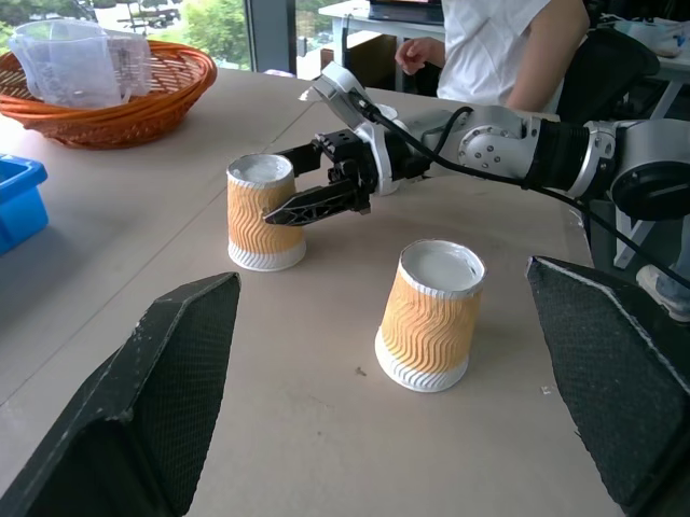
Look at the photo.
<question>Which sits closer to the camera, the person seen at [492, 42] or the cups seen at [427, 313], in this frame?</question>
<answer>cups</answer>
<question>From the camera's point of view, which is nearer: pixel [567, 38] or pixel [345, 442]?</question>
<answer>pixel [345, 442]</answer>
<question>Hey, which is nearer the camera, pixel [192, 211] or pixel [490, 489]?</question>
<answer>pixel [490, 489]</answer>
<question>Is it the case that pixel [633, 134] is closer to the camera than pixel [130, 95]? Yes or no?</question>
<answer>yes</answer>
